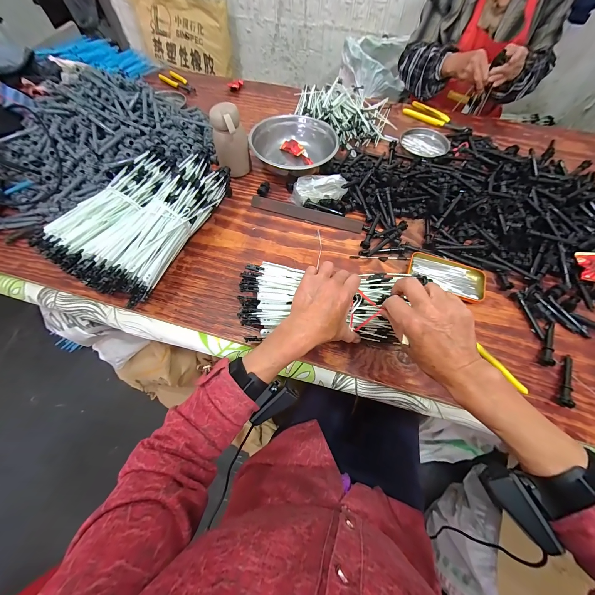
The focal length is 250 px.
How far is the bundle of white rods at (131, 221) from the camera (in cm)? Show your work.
Endpoints: (198, 156), (94, 289)
Physical size ~ 34.0 cm
Size in pixels = sqrt((198 - 94)**2 + (289 - 156)**2) = 169 px
Distance = focal length * physical size / size in pixels = 250 * 34.0 / 169 = 50.3 cm
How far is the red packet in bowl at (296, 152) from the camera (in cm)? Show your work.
Endpoints: (281, 144), (313, 163)
Physical size ~ 10.0 cm
Size in pixels = sqrt((313 - 281)**2 + (163 - 144)**2) = 37 px
Distance = focal length * physical size / size in pixels = 250 * 10.0 / 37 = 67.6 cm
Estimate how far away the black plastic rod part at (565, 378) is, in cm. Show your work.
Endpoints: (564, 355), (568, 408)
Physical size ~ 8.6 cm
Size in pixels = sqrt((568 - 564)**2 + (408 - 355)**2) = 53 px
Distance = focal length * physical size / size in pixels = 250 * 8.6 / 53 = 40.6 cm
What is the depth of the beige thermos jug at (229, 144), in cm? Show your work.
Endpoints: (223, 101), (238, 177)
Physical size ~ 19.0 cm
Size in pixels = sqrt((238 - 223)**2 + (177 - 101)**2) = 77 px
Distance = focal length * physical size / size in pixels = 250 * 19.0 / 77 = 61.7 cm
